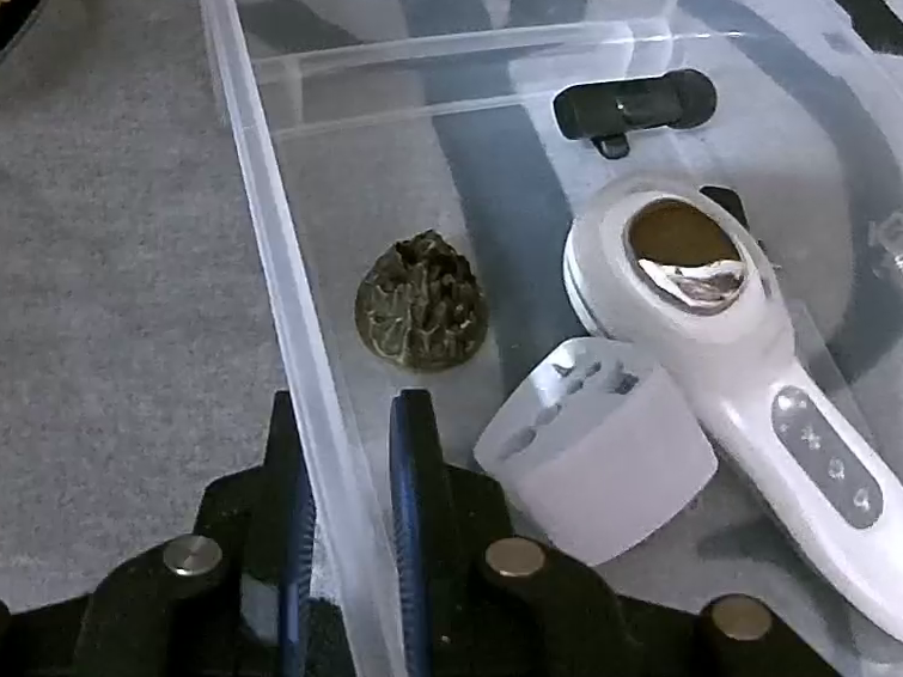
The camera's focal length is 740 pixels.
Query: If this photo were mirrored by mistake, on which side of the white adapter would the dark ridged ornament appear, right or left?
Result: right
Query: Once the image is turned upside down by a half-turn rotation, is the white adapter on the left or right of the dark ridged ornament?
Result: left
Query: A horizontal line sweeps down the photo from the top edge. Which of the dark ridged ornament or the white adapter does it touch first?
Result: the dark ridged ornament
Query: If you spun the picture half a turn, which of the white adapter or the dark ridged ornament would sit lower in the frame?
Result: the dark ridged ornament
